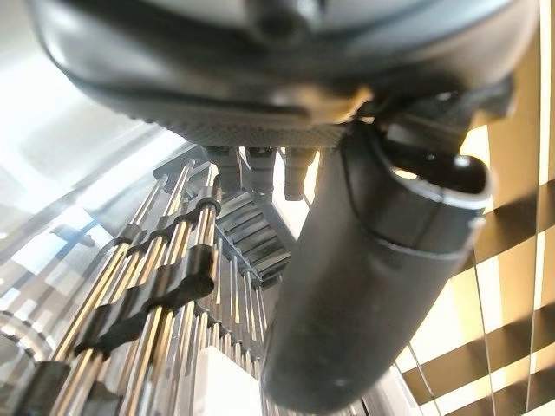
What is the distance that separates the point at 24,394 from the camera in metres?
0.09

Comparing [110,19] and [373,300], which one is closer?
[110,19]

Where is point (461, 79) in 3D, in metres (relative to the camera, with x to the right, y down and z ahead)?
(0.033, -0.027, 0.050)

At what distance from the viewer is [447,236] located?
61 millimetres

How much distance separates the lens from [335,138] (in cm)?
7.1

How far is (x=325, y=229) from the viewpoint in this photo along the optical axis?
70 millimetres

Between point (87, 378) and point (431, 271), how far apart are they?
9.0 centimetres

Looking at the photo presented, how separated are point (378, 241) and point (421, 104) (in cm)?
3.0

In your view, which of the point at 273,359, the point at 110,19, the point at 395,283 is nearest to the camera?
the point at 110,19

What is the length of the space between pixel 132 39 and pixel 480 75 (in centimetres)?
6.4

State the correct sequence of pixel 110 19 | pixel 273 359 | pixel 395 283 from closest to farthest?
1. pixel 110 19
2. pixel 395 283
3. pixel 273 359

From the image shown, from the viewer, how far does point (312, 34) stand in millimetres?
47

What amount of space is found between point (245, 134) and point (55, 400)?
4.43 inches

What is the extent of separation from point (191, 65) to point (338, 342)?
0.260ft

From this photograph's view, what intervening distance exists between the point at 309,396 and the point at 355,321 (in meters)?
0.05

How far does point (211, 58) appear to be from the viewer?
0.05 meters

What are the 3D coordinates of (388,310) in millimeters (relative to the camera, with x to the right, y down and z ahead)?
(25, 23, 68)

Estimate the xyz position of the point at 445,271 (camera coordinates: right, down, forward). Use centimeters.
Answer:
(4.0, 1.3, 6.8)

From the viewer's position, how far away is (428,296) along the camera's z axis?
69 millimetres

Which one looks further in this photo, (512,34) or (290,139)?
(290,139)

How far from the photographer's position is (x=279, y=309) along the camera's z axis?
0.309 ft

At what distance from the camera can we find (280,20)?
0.148 feet

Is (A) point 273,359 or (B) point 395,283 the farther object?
(A) point 273,359
